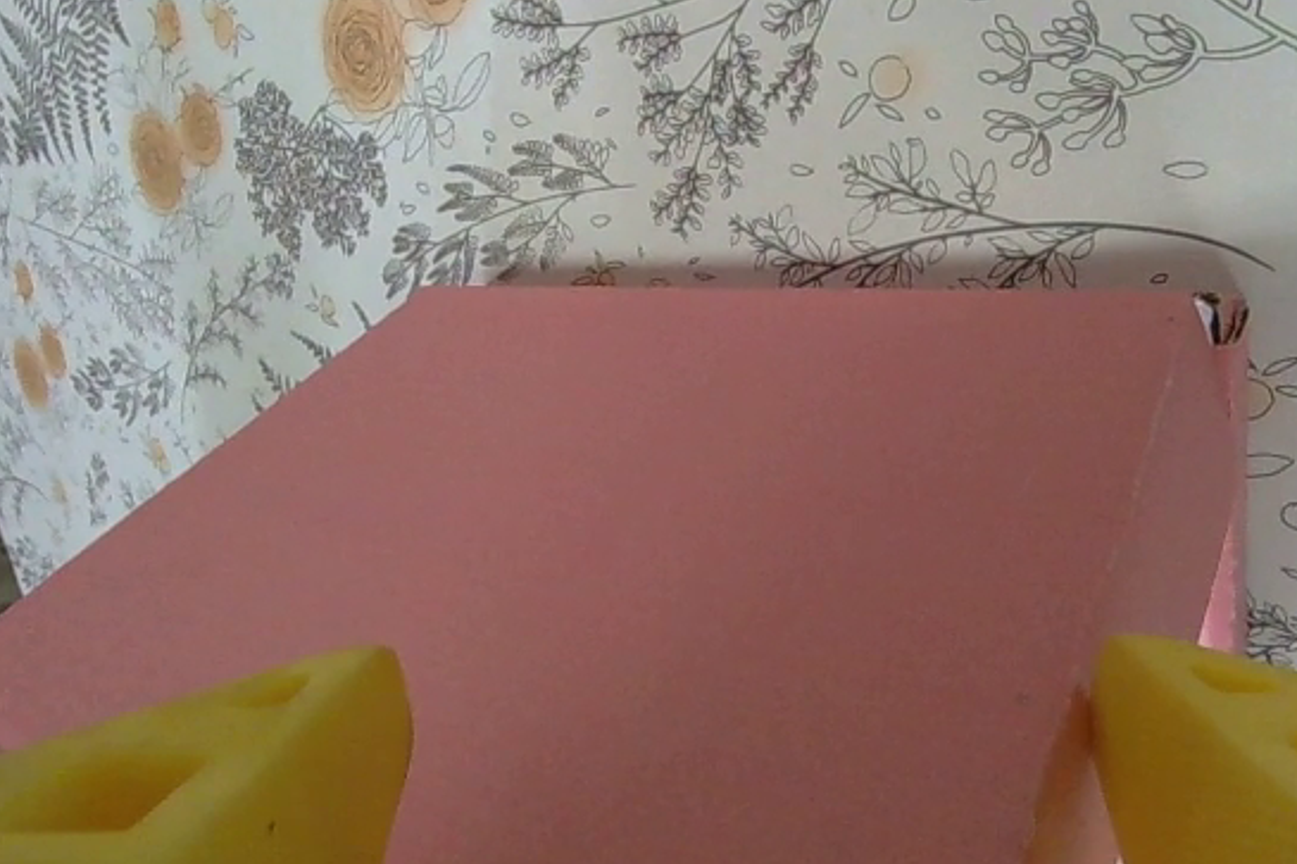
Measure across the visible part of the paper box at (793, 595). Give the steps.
Actual span ≈ 20.5 cm
Opposite edges: (34, 595), (1210, 595)
Span in pixels = 1210 - 34 = 1176 px
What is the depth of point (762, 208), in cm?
21.1
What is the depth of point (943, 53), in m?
0.180
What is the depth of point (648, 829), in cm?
9.7
